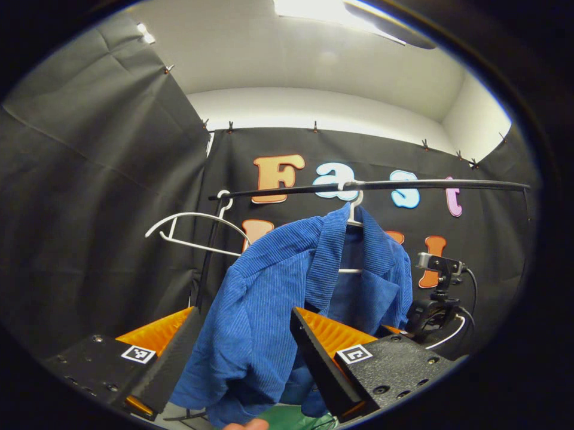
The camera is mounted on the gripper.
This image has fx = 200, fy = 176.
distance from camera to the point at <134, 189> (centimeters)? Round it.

52 cm.

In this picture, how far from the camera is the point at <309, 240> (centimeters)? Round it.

29 cm.

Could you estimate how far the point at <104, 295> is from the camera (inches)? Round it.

13 in.

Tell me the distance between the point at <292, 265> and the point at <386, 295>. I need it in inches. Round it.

7 in.

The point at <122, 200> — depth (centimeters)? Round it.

47 cm.

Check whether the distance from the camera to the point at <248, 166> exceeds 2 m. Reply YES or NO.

NO.

